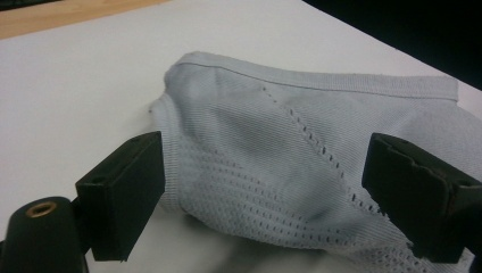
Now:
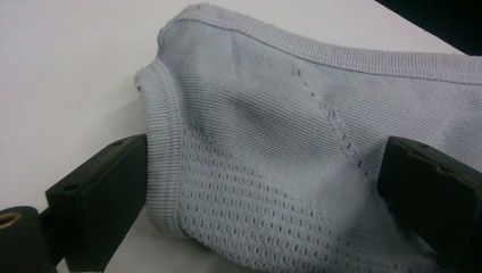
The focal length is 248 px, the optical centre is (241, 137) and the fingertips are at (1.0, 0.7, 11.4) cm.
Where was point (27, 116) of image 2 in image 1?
[68, 140]
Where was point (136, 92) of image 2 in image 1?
[150, 118]
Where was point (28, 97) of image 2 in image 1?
[68, 126]
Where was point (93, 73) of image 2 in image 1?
[117, 105]
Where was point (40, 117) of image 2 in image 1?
[77, 141]
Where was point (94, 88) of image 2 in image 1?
[118, 116]
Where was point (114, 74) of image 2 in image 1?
[132, 105]
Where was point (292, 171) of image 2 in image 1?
[267, 162]
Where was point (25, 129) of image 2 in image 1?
[67, 150]
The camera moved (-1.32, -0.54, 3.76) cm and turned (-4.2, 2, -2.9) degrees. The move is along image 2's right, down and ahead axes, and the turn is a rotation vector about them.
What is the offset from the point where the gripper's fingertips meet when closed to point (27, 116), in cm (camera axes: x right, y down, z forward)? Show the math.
Match in image 1: (68, 140)
Lens distortion: small
Corrected for the turn = (68, 140) rotated by (4.2, -2, 2.9) degrees = (55, 112)
Shift in x = 55 − 27 = 28 px
Pixels from centre = 55 − 241 = -186 px
Depth = (focal length × move right − pixels from centre × move ahead) ÷ shift = (248 × (-1.32) − (-186) × 3.76) ÷ 28 = (-327.36 − (-699.36)) ÷ 28 = 372 ÷ 28 = 13.3 cm
Right of the camera = (x − centre x) × depth ÷ focal length = (27 − 241) × 13.3 ÷ 248 = -11.5 cm
Down from the camera = (y − centre y) × depth ÷ focal length = (116 − 137) × 13.3 ÷ 248 = -1.1 cm
Offset = (right, down, depth) − fingertips = (-11.5, -1.1, 13.3) − (1.0, 0.7, 11.4) = (-12.5, -1.8, 1.9) cm
Between the fingers? no
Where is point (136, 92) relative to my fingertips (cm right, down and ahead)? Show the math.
Match in image 1: (150, 118)
Lens distortion: small
Corrected for the turn = (150, 118) rotated by (4.2, -2, 2.9) degrees = (141, 94)
Shift in x = 141 − 136 = 5 px, too small to triangulate
Estimated depth ≈ 15.0 cm
Right of the camera = (x − centre x) × depth ÷ focal length = (136 − 241) × 15.0 ÷ 248 = -6.4 cm
Down from the camera = (y − centre y) × depth ÷ focal length = (92 − 137) × 15.0 ÷ 248 = -2.7 cm
Offset = (right, down, depth) − fingertips = (-6.4, -2.7, 15.0) − (1.0, 0.7, 11.4) = (-7.4, -3.4, 3.6) cm
Between the fingers? no
